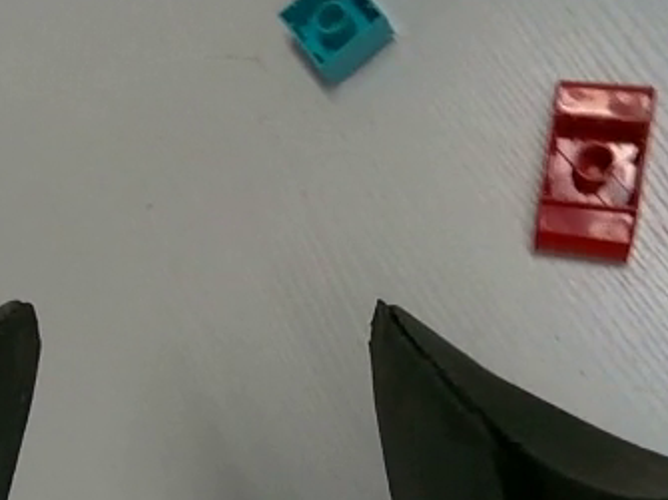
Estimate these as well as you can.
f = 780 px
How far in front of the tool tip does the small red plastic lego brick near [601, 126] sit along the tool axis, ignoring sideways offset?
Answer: approximately 11.4 cm
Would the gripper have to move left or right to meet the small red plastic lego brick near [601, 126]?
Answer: right
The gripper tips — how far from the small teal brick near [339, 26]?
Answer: approximately 18.9 cm
